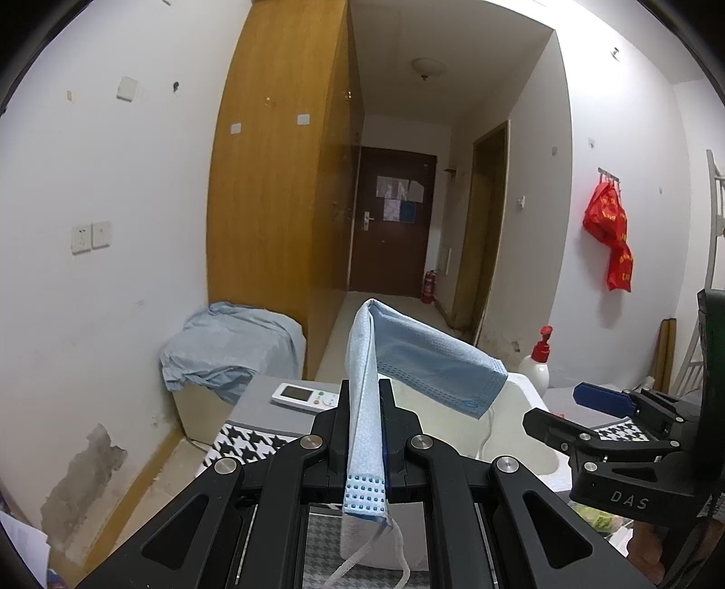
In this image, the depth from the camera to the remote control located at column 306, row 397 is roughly 0.456 m.
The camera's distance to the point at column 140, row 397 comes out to 0.832 m.
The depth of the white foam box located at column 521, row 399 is 0.252 m.
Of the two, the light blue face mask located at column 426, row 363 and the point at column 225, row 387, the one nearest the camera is the light blue face mask located at column 426, row 363.
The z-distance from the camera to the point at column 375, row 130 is 3.239 m.
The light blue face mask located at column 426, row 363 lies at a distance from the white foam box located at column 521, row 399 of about 0.190 m.
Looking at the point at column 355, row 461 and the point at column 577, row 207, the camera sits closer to the point at column 355, row 461.
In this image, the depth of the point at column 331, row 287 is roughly 2.203 m.
